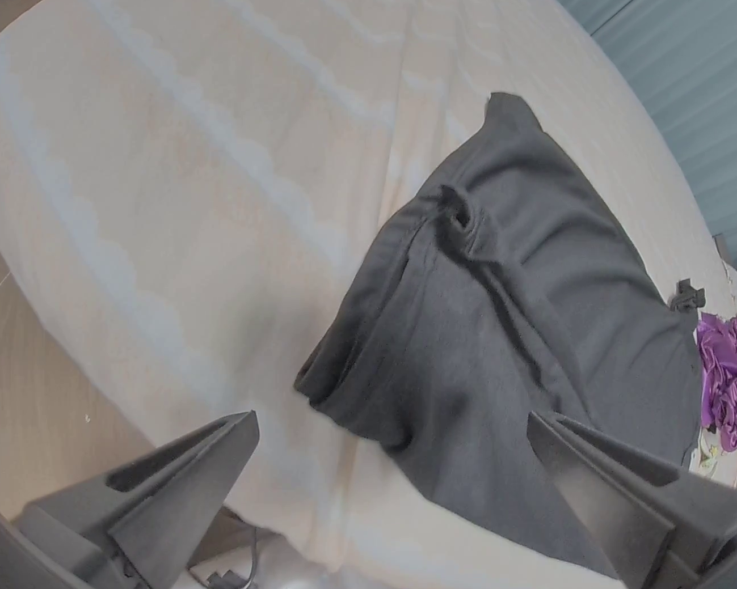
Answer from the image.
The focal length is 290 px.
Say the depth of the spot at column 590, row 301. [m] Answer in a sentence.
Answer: The camera sees the spot at column 590, row 301 at a depth of 0.197 meters.
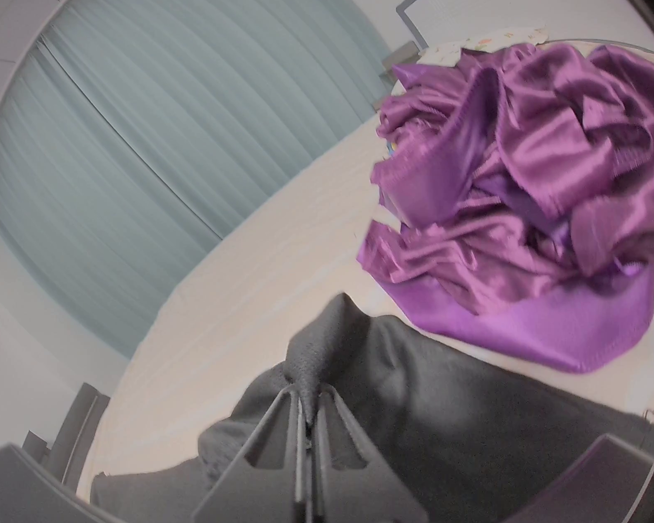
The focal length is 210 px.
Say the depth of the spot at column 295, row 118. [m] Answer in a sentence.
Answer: The camera sees the spot at column 295, row 118 at a depth of 1.166 meters.
